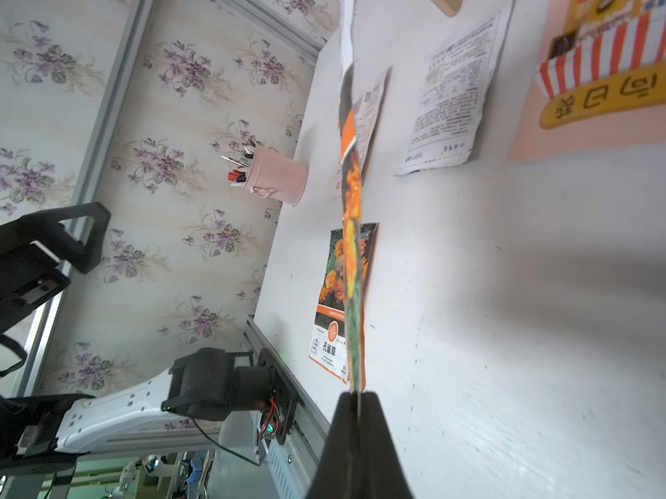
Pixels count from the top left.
Which is closer to the camera if you compare point column 135, row 248 and point column 643, row 279? Answer: point column 643, row 279
What's the camera's distance to point column 110, row 185? Round it. Answer: 64 cm
I wonder if point column 28, row 304 is further away from the camera than point column 135, row 465. Reply YES or NO. Answer: NO
Point column 443, row 374 is how far from the camera? Round it. Answer: 21 cm
Give an estimate of the distance between point column 28, row 304 and point column 643, row 279. Round it. Answer: 43 cm
Less than 39 cm from the camera: is that where point column 224, row 238 is? Reply YES or NO. Answer: NO
In three-dimensional space, how far apart are point column 110, row 185 and point column 135, row 465? Round it. Answer: 89 cm
